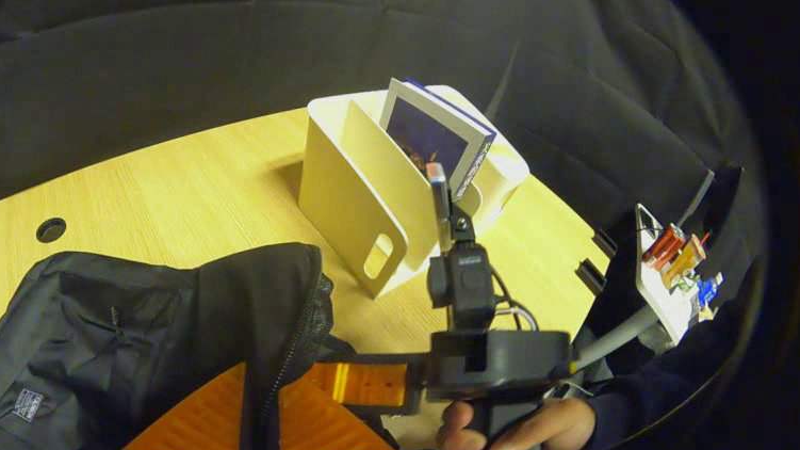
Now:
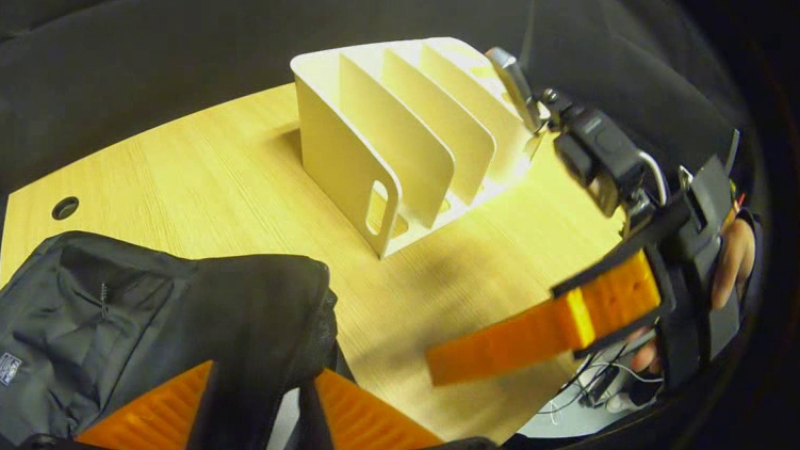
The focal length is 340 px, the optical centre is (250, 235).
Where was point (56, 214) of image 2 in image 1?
[41, 236]
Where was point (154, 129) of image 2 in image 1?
[144, 151]
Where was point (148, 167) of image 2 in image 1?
[138, 193]
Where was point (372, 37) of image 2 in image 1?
[369, 78]
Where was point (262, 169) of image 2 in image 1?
[259, 204]
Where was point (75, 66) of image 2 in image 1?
[75, 78]
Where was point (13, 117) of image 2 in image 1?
[1, 126]
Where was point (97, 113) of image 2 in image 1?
[89, 130]
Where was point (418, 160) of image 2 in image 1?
[419, 216]
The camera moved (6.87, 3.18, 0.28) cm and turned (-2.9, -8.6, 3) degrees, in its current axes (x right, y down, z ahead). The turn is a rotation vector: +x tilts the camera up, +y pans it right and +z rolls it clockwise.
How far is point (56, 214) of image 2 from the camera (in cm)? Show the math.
In image 1: (41, 236)
Lens distortion: too large to triangulate
Depth by eye: about 53.1 cm
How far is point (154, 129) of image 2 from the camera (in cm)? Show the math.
In image 1: (144, 151)
Lens distortion: too large to triangulate
Depth by eye: about 62.4 cm
